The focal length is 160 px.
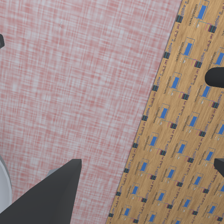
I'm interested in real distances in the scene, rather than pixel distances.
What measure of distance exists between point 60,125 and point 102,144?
2.47 inches

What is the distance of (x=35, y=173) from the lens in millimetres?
236

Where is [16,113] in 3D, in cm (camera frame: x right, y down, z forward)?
(-12.8, 0.3, 21.5)

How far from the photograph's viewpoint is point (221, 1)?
2.388 feet

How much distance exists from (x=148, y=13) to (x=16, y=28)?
0.511ft

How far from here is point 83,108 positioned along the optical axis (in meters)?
0.214

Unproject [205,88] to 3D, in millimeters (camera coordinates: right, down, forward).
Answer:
(453, -112, 819)

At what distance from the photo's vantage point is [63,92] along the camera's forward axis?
0.209 meters

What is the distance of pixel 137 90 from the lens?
0.689ft

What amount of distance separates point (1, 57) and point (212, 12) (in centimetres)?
87.3

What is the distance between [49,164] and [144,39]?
0.686ft

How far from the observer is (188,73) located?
800mm

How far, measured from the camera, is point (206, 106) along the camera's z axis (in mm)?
841

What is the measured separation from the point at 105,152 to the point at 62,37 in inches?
6.24

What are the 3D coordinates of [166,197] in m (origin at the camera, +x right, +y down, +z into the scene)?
(0.316, 0.499, 0.968)

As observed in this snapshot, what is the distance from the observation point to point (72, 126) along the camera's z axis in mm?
220

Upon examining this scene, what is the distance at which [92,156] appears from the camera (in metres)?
0.232
